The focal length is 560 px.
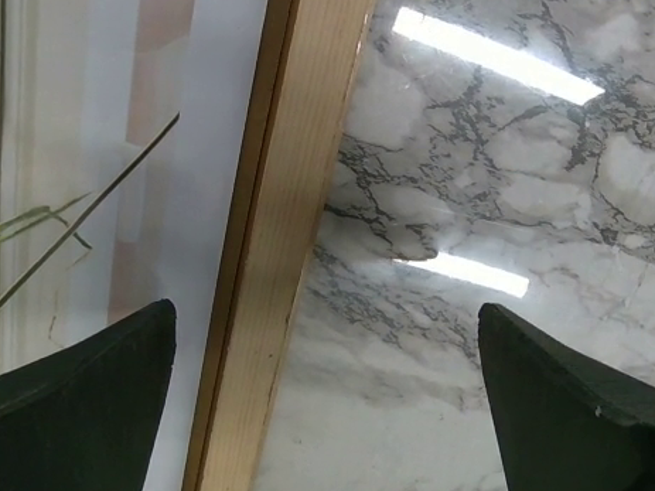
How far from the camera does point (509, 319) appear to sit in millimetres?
127

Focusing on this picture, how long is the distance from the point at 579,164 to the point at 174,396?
0.477ft

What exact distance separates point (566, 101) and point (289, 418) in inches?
5.29

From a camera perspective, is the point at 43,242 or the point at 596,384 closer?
the point at 596,384

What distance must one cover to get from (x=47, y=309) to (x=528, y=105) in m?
0.146

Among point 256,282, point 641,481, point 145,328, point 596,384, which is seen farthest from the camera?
point 256,282

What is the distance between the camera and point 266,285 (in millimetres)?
153

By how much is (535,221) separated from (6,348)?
16.1 centimetres

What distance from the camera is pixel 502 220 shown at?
0.170 meters

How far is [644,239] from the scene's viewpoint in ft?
0.597

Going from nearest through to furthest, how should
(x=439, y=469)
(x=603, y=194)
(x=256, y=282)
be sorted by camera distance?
(x=256, y=282) → (x=603, y=194) → (x=439, y=469)

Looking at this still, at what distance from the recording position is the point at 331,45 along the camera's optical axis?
0.135 m

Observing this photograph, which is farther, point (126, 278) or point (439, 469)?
point (439, 469)

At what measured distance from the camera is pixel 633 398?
8.2 cm

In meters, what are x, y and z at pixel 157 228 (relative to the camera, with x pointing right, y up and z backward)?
(-0.045, 0.005, -0.151)

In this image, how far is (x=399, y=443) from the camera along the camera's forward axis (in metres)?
0.204

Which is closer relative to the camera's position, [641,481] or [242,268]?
[641,481]

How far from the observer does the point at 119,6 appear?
0.416ft

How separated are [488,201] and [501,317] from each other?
0.049 meters

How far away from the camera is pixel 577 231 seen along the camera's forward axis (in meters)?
0.177

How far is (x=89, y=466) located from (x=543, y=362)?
8.5 centimetres

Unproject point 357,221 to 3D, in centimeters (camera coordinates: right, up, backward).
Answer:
(0.9, 0.7, -16.3)

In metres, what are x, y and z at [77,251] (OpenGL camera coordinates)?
(-0.066, -0.002, -0.150)
